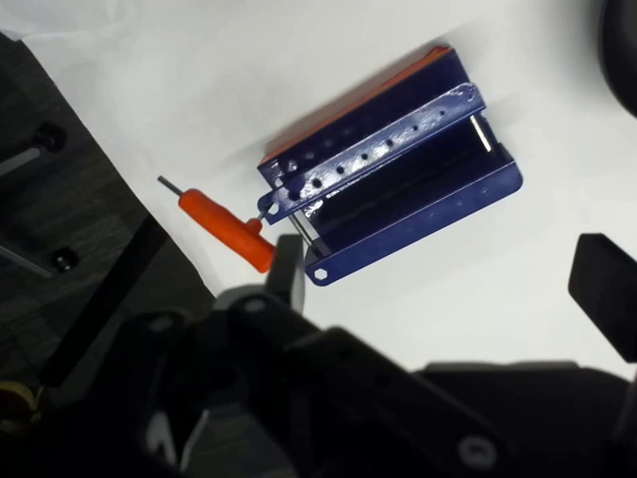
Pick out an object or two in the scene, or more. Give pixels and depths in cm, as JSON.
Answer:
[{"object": "orange handle", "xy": [224, 229], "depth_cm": 31.3}, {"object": "dark blue rack", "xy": [397, 153], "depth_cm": 37.6}]

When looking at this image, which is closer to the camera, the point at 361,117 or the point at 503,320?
the point at 361,117

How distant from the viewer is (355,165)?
38.7 centimetres

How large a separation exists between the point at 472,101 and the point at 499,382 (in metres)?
0.30

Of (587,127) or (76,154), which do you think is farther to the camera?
(76,154)

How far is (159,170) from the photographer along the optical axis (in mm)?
478

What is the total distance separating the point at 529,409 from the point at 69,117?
1.38 metres

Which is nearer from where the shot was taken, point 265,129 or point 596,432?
point 596,432

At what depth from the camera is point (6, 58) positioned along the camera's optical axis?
47.95 inches

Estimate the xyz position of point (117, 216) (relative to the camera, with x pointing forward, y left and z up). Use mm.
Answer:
(1355, 535, 59)

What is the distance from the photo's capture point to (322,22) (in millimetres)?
405

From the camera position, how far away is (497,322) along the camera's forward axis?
489 millimetres

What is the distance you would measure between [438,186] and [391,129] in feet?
0.21

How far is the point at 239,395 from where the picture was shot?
104mm

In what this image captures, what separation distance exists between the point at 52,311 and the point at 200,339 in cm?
162.4

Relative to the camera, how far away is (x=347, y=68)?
1.366 ft

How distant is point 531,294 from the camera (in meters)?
0.47

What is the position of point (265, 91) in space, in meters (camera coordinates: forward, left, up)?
(0.435, 0.046, 0.130)
